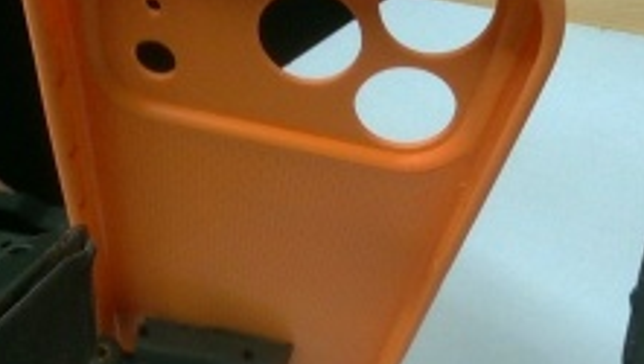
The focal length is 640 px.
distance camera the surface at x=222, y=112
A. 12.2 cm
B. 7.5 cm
A
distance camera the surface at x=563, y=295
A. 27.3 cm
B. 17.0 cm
A
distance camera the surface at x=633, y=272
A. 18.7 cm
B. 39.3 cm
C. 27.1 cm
C
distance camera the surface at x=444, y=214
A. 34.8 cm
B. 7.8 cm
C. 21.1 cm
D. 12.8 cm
D
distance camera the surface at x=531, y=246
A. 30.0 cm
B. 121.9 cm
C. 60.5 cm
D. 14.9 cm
A
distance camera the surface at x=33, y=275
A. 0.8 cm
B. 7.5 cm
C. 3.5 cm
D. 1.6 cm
B
